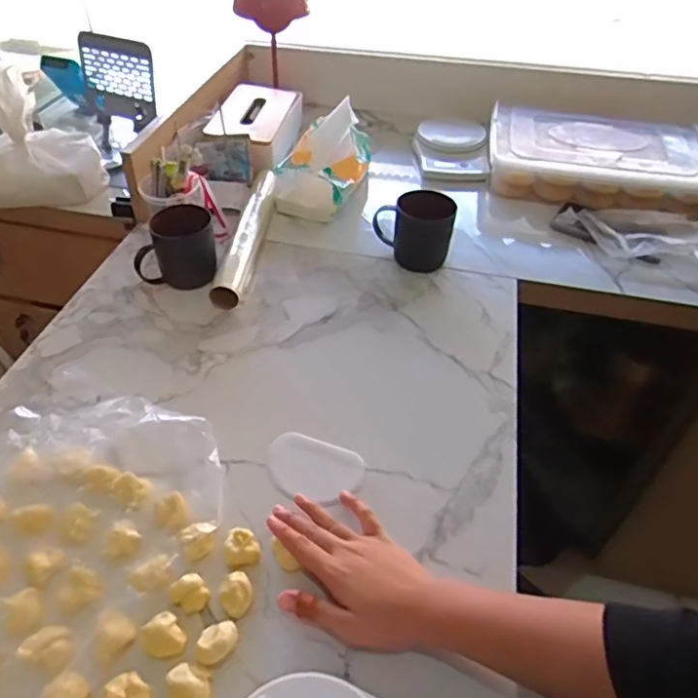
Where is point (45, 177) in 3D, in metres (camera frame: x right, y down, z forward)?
(-0.487, -0.275, 0.881)

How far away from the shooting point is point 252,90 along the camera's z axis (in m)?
1.106

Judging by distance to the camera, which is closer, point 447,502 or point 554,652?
point 554,652

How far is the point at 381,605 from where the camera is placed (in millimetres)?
479

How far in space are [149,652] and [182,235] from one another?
1.511 ft

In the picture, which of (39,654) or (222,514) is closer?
(39,654)

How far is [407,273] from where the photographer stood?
826mm

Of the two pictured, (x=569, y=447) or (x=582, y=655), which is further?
(x=569, y=447)

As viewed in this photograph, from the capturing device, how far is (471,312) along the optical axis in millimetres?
781

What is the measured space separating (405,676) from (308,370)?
344 mm

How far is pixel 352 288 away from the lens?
80.8cm

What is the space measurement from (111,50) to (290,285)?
54.3 centimetres

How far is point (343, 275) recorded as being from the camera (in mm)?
829

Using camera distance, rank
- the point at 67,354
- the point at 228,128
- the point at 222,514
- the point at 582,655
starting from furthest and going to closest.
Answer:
the point at 228,128 → the point at 67,354 → the point at 222,514 → the point at 582,655

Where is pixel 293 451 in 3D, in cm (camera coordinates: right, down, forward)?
(-5.9, 10.6, 61.0)

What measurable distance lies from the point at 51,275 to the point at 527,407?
0.894m

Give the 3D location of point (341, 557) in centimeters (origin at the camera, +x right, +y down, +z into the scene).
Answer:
(-0.7, 17.7, 50.9)

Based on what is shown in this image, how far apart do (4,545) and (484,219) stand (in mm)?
854

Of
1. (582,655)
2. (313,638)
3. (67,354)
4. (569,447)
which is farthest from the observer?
(569,447)

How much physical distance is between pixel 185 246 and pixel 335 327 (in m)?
0.220

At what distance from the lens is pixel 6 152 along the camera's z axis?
0.879 m

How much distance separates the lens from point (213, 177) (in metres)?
0.946

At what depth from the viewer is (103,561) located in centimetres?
51.2
